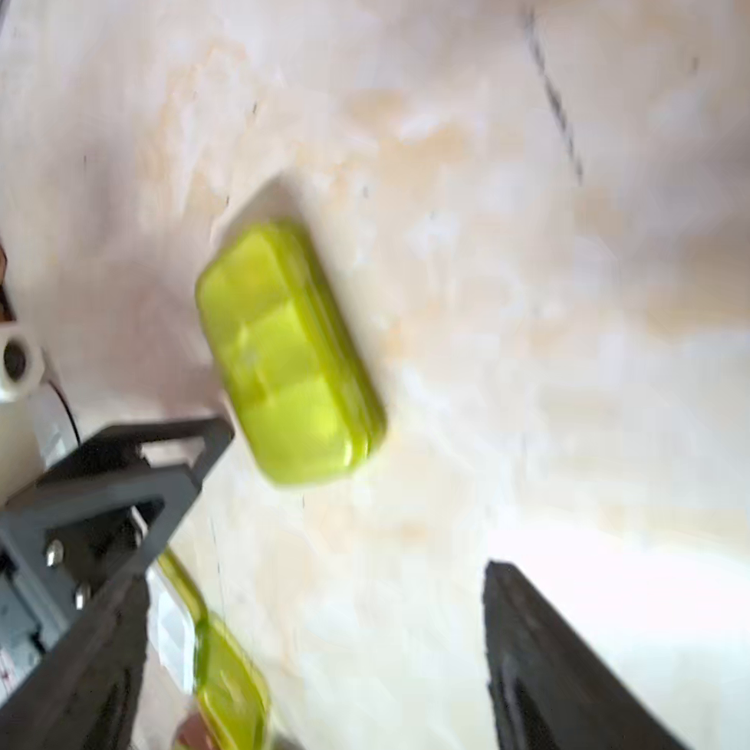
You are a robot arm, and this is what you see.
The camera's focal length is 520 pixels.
<question>Please estimate the fingertips' distance from the box @ (288, 353). Give it in inches. Roughly is fine. Tell me briefly.</question>
<answer>Approximately 5 in.</answer>
